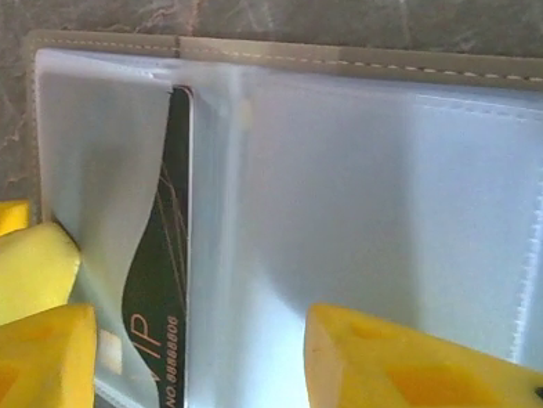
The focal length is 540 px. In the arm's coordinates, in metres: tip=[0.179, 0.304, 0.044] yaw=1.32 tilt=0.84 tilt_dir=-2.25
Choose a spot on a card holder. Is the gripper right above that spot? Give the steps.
Card holder: at (402, 201)
Where the gripper would land: (286, 287)
Offset right in the picture ≈ 0.023 m
Offset up in the picture ≈ 0.023 m
Picture right, in the arm's axes = (cos(yaw), sin(yaw)) = (cos(1.32), sin(1.32)) = (0.248, 0.969)
Picture up, in the arm's axes = (-sin(yaw), cos(yaw)) = (-0.969, 0.248)
Move = offset right · picture right + offset up · picture up = 0.023 · (0.248, 0.969) + 0.023 · (-0.969, 0.248) = (-0.017, 0.028) m
Target = tip + move = (0.179, 0.304) + (-0.017, 0.028) = (0.162, 0.332) m
Distance to move = √((-0.017)² + 0.028²) = 0.033 m
Lined up (within 0.02 m)? 0.033 ≥ 0.02, so no
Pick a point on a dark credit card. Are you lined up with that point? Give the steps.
Dark credit card: at (165, 299)
Where the gripper would land: (286, 287)
Offset right in the picture ≈ -0.033 m
Offset up in the picture ≈ -0.012 m
Picture right, in the arm's axes = (cos(yaw), sin(yaw)) = (cos(1.32), sin(1.32)) = (0.248, 0.969)
Picture up, in the arm's axes = (-sin(yaw), cos(yaw)) = (-0.969, 0.248)
Move = offset right · picture right + offset up · picture up = -0.033 · (0.248, 0.969) + (-0.012) · (-0.969, 0.248) = (0.003, -0.035) m
Target = tip + move = (0.179, 0.304) + (0.003, -0.035) = (0.182, 0.269) m
Distance to move = √(0.003² + (-0.035)²) = 0.035 m
Lined up (within 0.02 m)? 0.035 ≥ 0.02, so no
